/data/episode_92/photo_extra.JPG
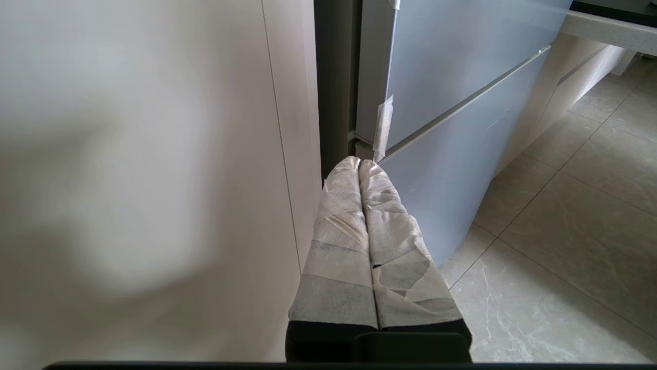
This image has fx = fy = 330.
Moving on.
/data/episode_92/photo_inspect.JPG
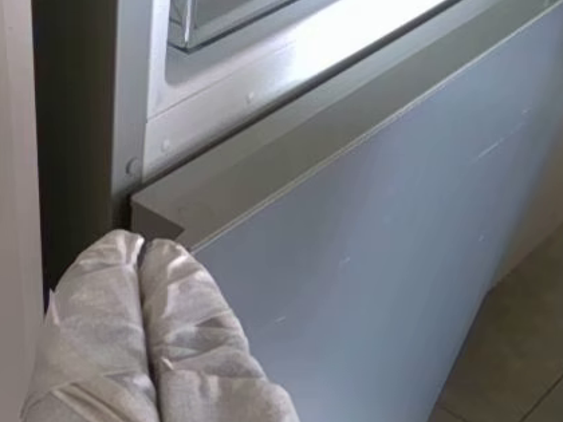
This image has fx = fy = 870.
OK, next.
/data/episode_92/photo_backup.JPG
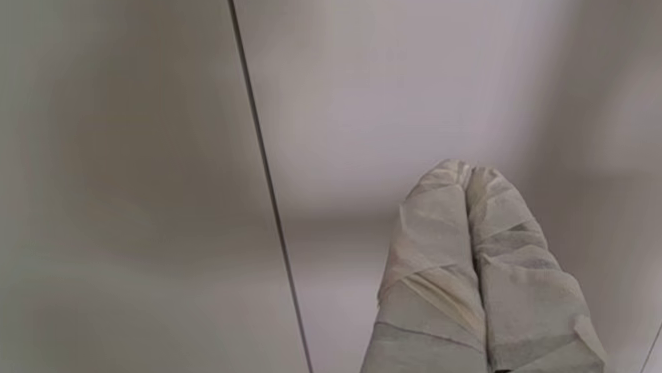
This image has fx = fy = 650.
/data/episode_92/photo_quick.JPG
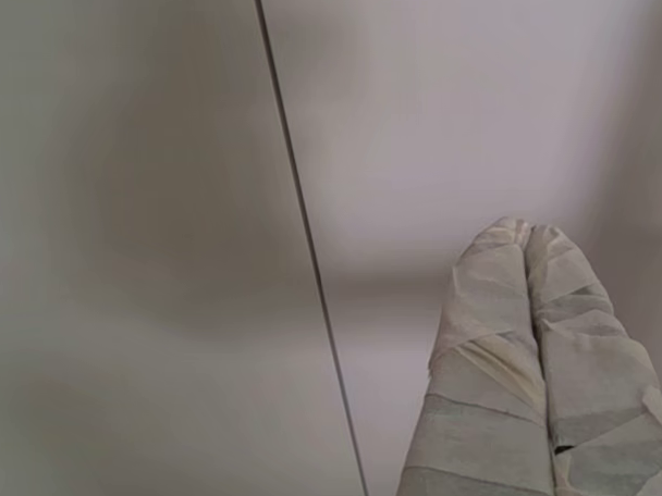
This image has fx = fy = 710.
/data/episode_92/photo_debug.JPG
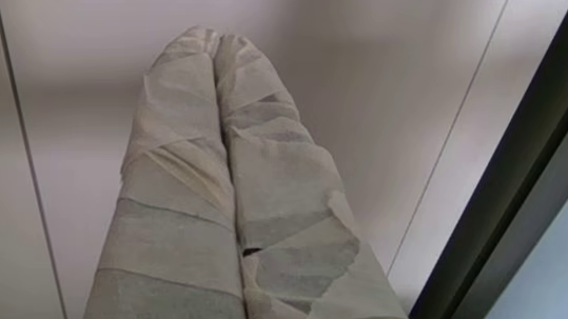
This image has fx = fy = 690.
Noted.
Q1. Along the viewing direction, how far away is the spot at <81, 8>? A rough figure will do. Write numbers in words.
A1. Fifty-six centimetres

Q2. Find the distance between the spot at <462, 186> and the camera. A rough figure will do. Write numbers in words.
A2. Ninety-one centimetres

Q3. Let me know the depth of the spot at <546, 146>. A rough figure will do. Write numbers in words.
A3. Eighty-three centimetres

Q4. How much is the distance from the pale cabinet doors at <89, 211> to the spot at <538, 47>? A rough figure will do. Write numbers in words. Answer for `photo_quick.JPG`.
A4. Thirty-seven centimetres

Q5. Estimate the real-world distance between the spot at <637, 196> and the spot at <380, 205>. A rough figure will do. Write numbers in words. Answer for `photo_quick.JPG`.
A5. Twenty-two centimetres

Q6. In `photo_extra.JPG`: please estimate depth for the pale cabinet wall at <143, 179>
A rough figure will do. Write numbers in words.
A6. Thirty-four centimetres

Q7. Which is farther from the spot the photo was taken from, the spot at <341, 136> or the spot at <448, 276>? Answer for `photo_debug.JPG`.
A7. The spot at <448, 276>

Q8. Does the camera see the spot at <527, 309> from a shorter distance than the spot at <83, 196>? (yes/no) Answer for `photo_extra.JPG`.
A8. No

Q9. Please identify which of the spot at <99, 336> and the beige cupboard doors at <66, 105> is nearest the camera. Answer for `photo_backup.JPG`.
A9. The beige cupboard doors at <66, 105>

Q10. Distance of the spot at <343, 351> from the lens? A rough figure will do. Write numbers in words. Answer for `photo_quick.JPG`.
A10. Seventy-three centimetres

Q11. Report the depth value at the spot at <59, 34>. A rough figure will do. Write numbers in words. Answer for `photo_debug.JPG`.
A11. Fifty-seven centimetres

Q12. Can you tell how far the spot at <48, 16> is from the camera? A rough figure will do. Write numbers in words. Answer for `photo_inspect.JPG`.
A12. Forty-six centimetres

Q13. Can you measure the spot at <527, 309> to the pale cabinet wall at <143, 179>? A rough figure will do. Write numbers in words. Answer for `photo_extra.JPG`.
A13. One hundred twenty-five centimetres

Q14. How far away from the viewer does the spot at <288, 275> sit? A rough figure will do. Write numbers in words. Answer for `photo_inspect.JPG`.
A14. Sixty-one centimetres

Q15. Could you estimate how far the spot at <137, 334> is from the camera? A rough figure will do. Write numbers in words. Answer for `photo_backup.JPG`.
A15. Seventy-seven centimetres

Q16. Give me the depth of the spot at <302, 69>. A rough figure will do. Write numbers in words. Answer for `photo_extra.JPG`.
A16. Forty centimetres

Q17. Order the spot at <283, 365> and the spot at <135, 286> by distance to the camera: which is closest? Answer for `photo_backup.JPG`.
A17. The spot at <135, 286>

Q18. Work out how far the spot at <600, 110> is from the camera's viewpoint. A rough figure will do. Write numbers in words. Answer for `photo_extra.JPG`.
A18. One hundred eighty-five centimetres

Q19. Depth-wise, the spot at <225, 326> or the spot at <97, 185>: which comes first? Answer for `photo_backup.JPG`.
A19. The spot at <97, 185>

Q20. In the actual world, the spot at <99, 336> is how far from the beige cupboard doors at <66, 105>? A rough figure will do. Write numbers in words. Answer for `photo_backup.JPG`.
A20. Thirty-two centimetres

